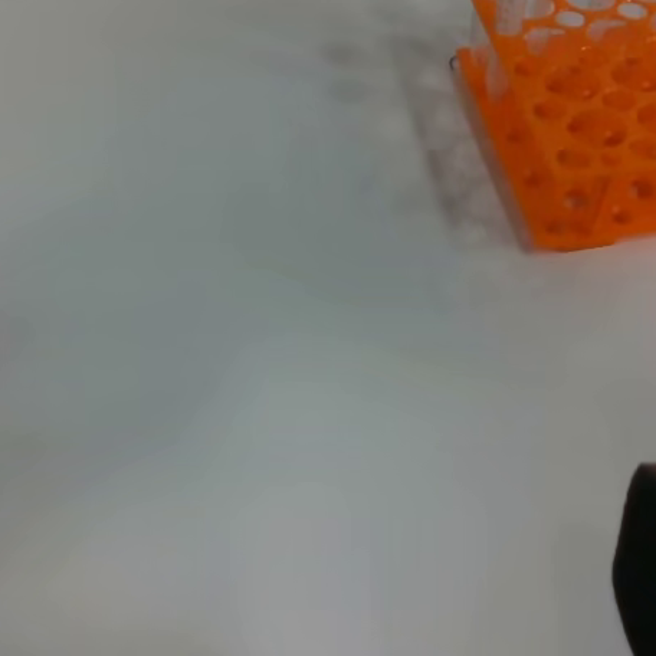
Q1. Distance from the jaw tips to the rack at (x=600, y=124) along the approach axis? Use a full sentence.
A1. In the gripper's forward direction, the gap from the tips to the rack at (x=600, y=124) measures 31.4cm.

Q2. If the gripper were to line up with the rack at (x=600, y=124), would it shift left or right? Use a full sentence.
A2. To center on the rack at (x=600, y=124), the arm must translate right.

